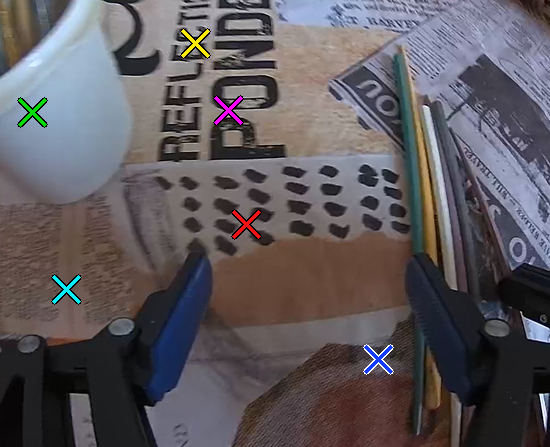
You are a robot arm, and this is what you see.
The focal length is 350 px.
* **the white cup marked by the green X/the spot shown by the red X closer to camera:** The white cup marked by the green X.
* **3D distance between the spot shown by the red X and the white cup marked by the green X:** 4 inches.
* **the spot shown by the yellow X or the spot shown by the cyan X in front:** The spot shown by the cyan X.
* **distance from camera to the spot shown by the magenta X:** 8 inches.
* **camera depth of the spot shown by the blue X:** 6 inches.
